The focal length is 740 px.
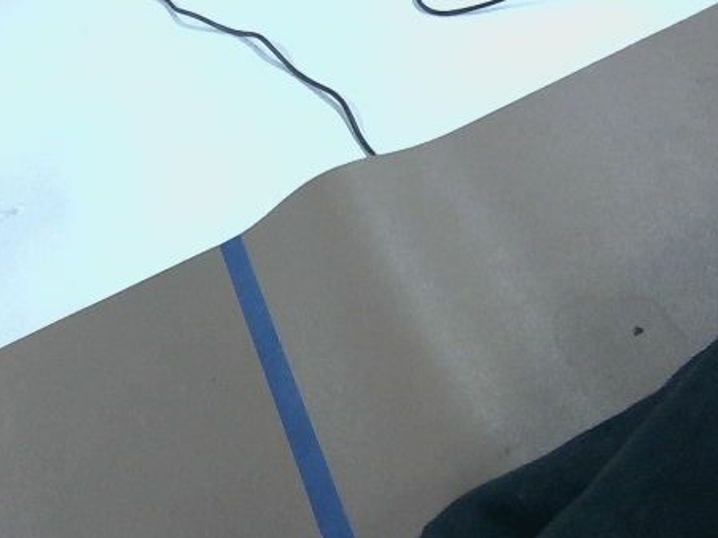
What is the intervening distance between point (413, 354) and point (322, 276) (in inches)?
2.03

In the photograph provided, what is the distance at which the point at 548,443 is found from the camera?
0.786 feet

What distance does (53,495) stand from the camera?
273 millimetres

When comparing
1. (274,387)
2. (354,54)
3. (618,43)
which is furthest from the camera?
(354,54)

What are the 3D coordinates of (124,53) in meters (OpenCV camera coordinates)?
(-0.182, -0.168, 0.579)

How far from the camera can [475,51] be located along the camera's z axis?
48.9cm

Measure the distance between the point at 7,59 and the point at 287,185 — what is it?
308 mm

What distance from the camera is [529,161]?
0.982ft

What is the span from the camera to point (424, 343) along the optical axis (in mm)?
269

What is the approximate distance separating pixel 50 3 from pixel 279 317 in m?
0.492

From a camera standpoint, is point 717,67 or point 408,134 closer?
point 717,67

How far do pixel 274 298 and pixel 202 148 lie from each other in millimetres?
238

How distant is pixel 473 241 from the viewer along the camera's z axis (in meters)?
0.286

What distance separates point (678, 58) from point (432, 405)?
182mm

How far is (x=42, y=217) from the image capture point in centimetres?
50.3

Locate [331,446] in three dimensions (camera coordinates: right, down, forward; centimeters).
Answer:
(-0.9, 6.2, 25.7)

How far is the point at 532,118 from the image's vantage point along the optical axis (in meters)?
0.310

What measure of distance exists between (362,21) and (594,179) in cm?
29.7

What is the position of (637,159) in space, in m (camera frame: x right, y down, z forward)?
(0.109, -0.043, 0.288)

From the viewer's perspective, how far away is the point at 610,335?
25.4cm

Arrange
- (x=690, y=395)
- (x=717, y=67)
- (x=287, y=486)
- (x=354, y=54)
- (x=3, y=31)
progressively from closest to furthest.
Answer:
(x=690, y=395) → (x=287, y=486) → (x=717, y=67) → (x=354, y=54) → (x=3, y=31)

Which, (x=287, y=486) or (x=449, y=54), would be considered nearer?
(x=287, y=486)

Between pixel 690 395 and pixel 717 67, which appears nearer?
pixel 690 395
